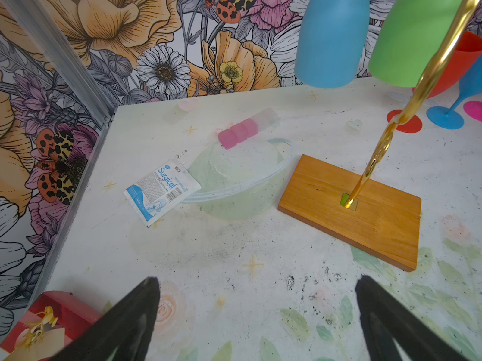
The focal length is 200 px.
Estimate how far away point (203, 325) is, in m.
0.27
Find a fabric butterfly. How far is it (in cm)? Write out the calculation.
Location: (57, 183)
Edge pixels: (60, 131), (63, 203)
Apparent span = sqrt((63 - 60)^2 + (203 - 131)^2) = 72 px
Actual span: about 14.4 cm
Distance = focal length * actual span / apparent span = 200 * 14.4 / 72 = 40.0 cm
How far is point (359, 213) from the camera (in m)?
0.33
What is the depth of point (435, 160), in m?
0.41
